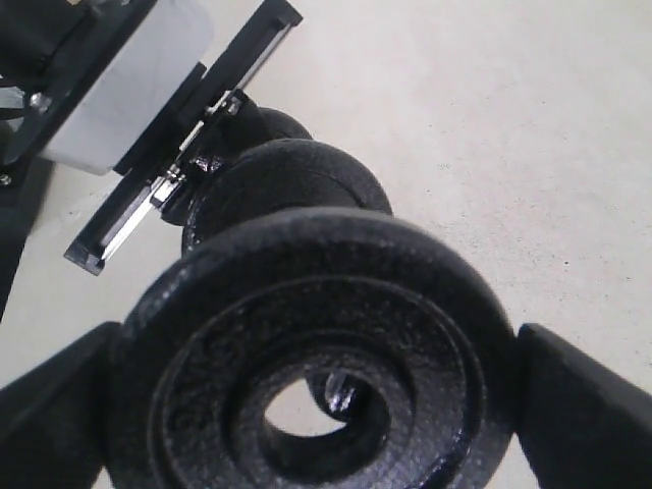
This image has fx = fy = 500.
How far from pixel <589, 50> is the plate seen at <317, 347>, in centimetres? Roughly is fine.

around 48 cm

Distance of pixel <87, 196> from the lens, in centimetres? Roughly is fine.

around 45 cm

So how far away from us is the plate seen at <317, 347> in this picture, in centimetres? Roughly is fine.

around 9 cm

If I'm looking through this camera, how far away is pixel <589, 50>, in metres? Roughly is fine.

around 0.46 m

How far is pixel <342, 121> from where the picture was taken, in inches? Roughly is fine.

around 18 in

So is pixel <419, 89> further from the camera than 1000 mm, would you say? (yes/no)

no

